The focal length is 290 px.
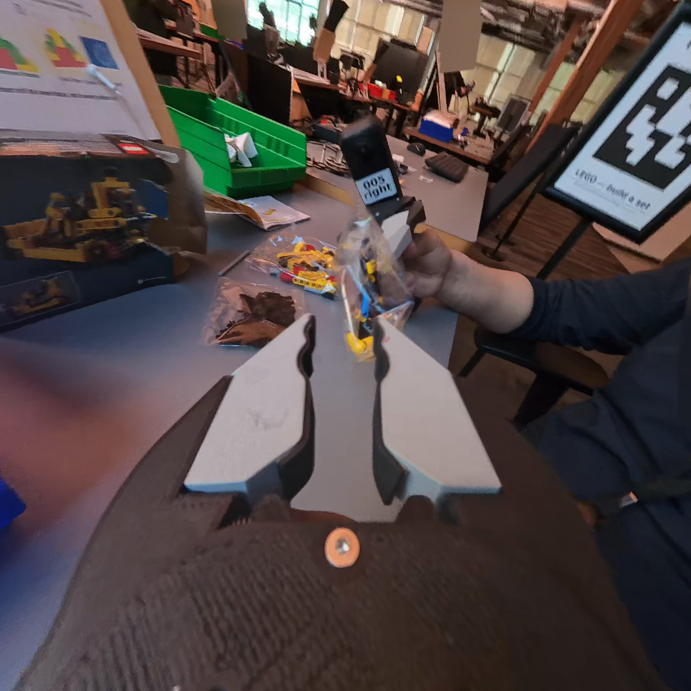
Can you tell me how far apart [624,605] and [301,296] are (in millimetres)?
396

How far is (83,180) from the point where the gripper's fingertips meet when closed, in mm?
221

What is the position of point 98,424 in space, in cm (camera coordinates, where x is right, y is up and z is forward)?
(-16.5, -5.3, 19.4)

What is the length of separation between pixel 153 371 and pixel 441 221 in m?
0.65

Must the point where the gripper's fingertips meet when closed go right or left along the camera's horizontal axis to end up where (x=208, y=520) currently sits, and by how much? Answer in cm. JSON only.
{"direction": "left", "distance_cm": 2.7}

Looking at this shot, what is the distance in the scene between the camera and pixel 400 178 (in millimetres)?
881

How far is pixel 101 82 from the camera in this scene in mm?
325

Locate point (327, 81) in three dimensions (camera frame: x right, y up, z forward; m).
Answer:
(-0.193, 2.796, 3.075)

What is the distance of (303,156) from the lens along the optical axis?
0.60 metres

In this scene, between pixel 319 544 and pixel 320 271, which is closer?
pixel 319 544

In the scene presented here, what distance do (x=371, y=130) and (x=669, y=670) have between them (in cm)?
48.4

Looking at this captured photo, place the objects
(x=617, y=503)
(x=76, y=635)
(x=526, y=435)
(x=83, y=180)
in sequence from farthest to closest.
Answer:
(x=526, y=435) → (x=617, y=503) → (x=83, y=180) → (x=76, y=635)

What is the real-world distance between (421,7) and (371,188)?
734.1 cm

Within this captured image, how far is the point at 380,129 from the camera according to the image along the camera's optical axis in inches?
11.00

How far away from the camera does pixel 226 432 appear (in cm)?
7.5

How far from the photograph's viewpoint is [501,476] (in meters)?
0.07

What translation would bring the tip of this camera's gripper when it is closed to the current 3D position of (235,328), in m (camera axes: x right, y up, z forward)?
(-0.106, 0.002, 0.129)

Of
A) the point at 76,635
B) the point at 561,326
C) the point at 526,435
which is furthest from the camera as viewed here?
the point at 561,326

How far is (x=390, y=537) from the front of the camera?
0.168 ft

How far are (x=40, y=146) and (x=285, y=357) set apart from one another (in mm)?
239

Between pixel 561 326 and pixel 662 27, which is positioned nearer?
pixel 561 326

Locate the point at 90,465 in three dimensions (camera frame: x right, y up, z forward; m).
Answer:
(-0.155, -0.073, 0.176)

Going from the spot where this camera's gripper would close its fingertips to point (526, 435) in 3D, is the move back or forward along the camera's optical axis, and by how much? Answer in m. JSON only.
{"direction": "forward", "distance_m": 0.220}

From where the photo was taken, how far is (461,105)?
184.51 inches

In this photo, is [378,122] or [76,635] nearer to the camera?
[76,635]

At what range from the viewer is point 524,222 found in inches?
164.25
